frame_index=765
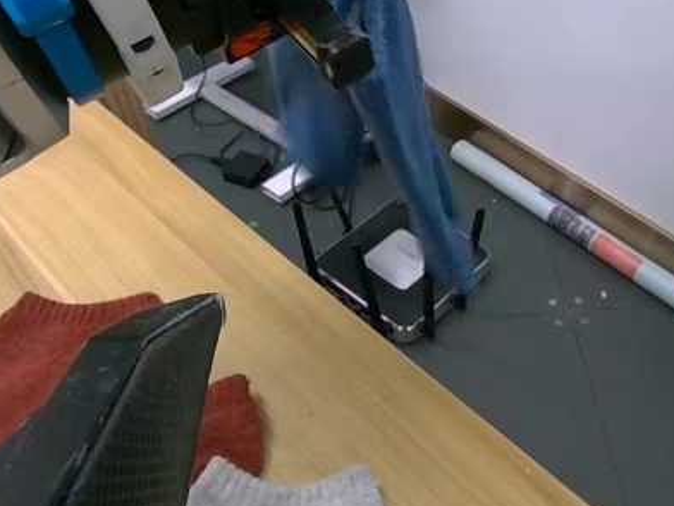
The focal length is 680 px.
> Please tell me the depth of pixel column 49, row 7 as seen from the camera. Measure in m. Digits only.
0.138
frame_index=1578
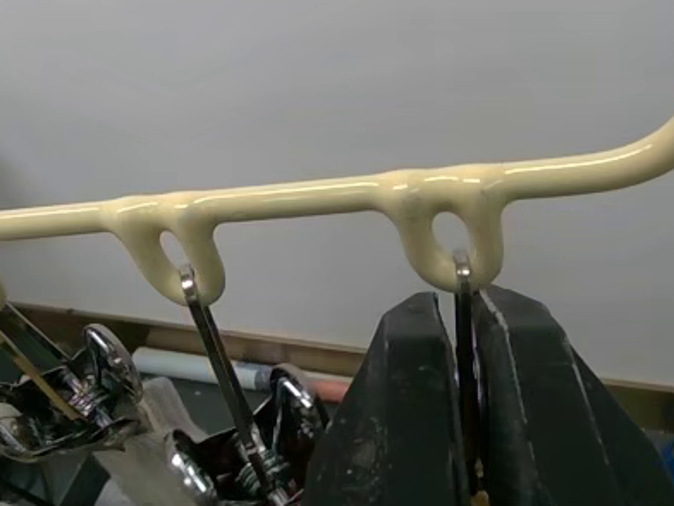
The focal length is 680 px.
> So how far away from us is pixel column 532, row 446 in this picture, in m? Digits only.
0.064
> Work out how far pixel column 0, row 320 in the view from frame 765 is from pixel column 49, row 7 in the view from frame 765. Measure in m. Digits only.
0.250
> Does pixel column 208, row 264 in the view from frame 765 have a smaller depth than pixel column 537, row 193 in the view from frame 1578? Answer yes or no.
no
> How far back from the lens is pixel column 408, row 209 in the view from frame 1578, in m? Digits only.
0.099
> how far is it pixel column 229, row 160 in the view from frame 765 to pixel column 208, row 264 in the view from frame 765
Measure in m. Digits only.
0.960
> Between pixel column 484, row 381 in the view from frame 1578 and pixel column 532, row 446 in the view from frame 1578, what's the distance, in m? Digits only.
0.018
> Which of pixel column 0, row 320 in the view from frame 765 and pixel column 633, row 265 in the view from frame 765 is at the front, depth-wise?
pixel column 0, row 320 in the view from frame 765
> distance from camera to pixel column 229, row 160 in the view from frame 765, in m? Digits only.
1.324
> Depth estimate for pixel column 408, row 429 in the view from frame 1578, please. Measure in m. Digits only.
0.067
